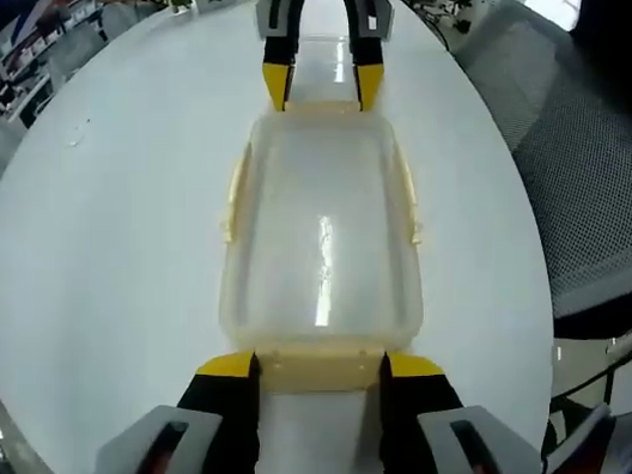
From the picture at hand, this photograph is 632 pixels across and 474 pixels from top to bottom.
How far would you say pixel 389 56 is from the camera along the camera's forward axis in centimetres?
27.5

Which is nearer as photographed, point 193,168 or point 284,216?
point 284,216

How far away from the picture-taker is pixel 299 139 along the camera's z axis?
0.579 feet

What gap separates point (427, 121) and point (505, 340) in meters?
0.204

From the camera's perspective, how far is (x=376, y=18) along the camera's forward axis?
0.424 feet

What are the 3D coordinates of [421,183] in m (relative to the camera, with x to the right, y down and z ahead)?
(0.080, -0.041, 0.178)

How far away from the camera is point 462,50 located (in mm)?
292

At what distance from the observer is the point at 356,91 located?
0.230 metres

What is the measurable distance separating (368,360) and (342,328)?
22mm

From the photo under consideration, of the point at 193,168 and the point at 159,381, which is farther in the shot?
the point at 193,168

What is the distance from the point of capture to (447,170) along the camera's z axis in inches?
7.25

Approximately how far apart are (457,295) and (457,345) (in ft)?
0.108

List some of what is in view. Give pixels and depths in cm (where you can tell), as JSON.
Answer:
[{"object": "container", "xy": [321, 237], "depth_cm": 14.4}, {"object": "mesh chair", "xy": [596, 171]}, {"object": "white table", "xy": [99, 255]}]

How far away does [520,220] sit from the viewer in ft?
0.536

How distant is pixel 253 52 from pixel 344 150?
0.849ft

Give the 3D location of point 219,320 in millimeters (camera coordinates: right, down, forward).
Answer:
(-58, 50, 140)

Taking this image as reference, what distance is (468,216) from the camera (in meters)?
0.166

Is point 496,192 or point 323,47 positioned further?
point 323,47
